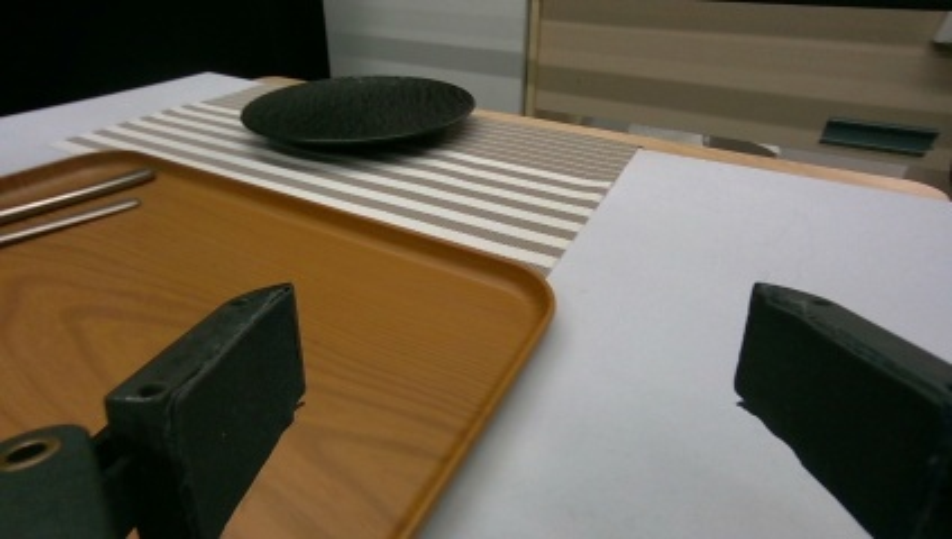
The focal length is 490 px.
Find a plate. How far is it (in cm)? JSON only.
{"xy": [349, 111], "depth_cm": 47.6}
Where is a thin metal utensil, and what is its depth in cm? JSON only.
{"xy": [25, 234], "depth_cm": 27.8}
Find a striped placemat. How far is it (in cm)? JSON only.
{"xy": [501, 187], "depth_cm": 34.9}
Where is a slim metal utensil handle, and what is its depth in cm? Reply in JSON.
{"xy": [117, 185], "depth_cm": 33.2}
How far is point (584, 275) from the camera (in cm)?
26.1
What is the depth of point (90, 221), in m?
0.30
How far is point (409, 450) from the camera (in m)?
0.17
